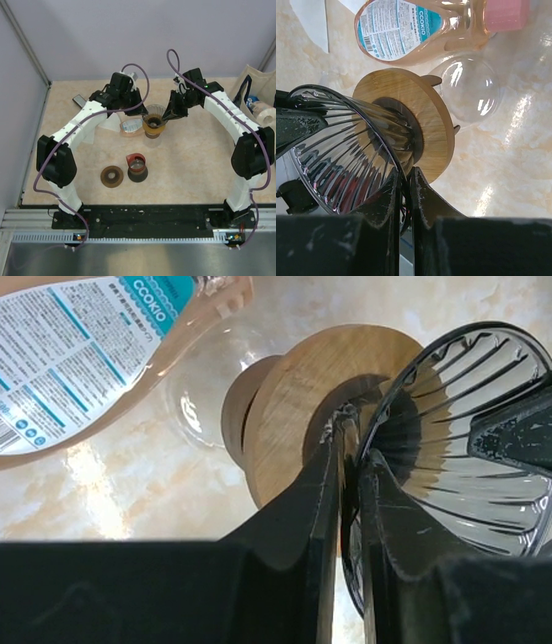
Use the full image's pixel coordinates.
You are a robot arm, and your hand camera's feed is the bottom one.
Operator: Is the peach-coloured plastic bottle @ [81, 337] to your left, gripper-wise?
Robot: yep
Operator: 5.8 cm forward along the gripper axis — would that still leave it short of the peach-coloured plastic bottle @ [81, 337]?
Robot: yep
